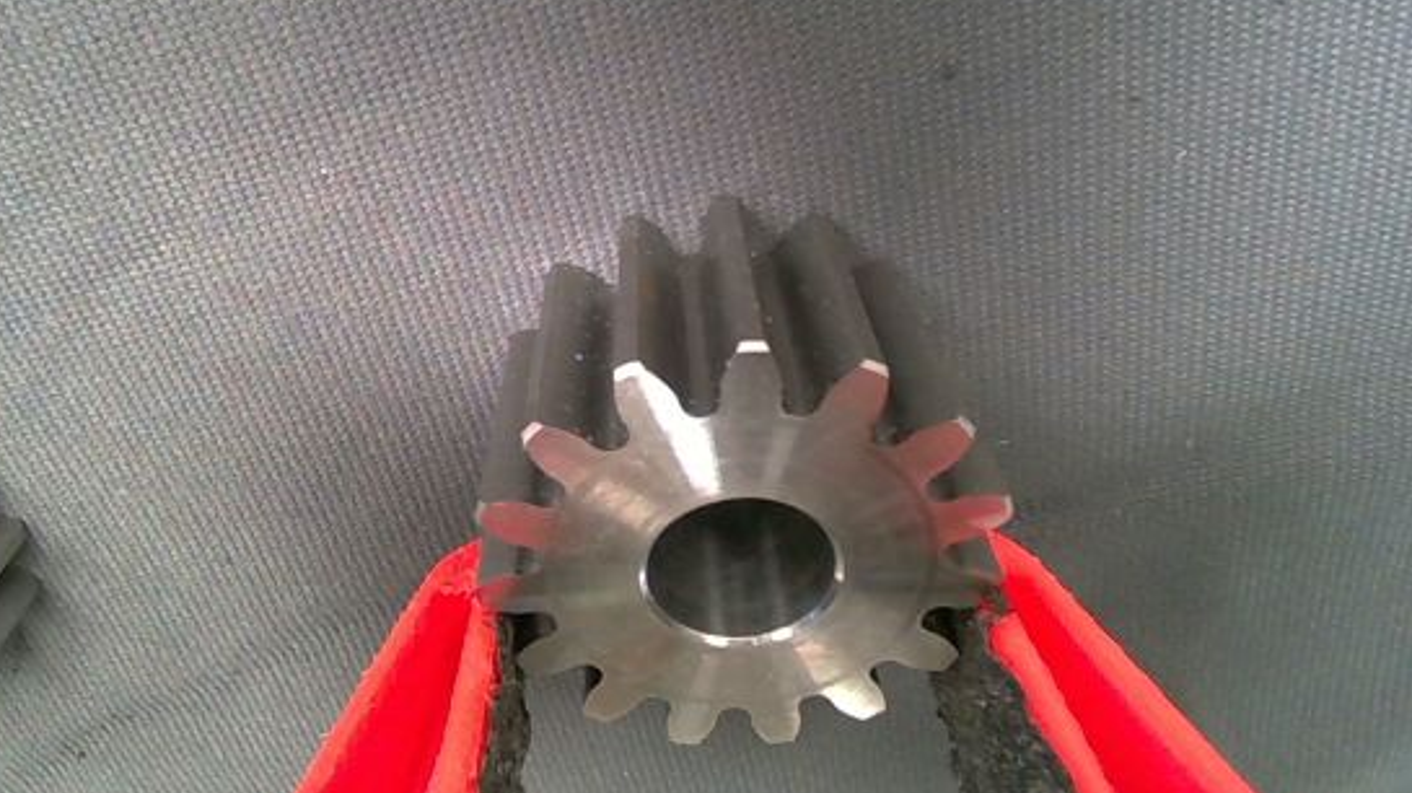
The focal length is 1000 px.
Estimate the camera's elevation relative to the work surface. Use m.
The camera is at 0.080 m.
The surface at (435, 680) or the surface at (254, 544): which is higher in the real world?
The surface at (435, 680) is higher.
